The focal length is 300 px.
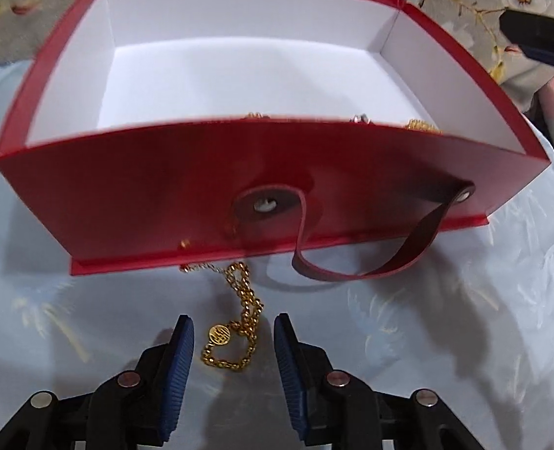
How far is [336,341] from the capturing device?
0.467 ft

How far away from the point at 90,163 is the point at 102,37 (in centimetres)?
20.3

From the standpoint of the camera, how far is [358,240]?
18.3 cm

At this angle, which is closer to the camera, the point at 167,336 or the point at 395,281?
the point at 167,336

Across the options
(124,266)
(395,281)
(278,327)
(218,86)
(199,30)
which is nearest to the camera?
(278,327)

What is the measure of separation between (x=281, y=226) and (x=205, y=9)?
242 millimetres

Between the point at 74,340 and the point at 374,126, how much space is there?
15.7cm

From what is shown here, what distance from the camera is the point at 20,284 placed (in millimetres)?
118

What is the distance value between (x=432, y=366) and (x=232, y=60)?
0.289 m

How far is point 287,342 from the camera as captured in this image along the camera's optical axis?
0.319 ft

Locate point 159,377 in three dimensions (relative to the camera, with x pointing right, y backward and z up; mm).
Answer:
(-33, -74, -44)

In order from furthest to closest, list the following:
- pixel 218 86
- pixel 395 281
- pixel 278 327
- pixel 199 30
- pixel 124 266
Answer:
pixel 199 30
pixel 218 86
pixel 395 281
pixel 124 266
pixel 278 327

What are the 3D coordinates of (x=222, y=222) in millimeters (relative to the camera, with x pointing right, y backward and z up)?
(-24, -131, 1)

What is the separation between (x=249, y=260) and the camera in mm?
160

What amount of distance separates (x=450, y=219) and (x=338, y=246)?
0.103 m

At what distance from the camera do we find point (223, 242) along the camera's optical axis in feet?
0.487

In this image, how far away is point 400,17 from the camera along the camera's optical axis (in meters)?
0.275

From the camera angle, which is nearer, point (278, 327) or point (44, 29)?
point (278, 327)

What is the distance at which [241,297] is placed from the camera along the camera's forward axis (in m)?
0.147

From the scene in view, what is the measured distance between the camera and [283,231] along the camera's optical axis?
0.151 metres

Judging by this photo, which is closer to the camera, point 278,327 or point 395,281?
point 278,327

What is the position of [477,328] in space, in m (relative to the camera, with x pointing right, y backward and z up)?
(0.141, -0.164, -0.066)

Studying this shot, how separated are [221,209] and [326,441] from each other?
93 millimetres
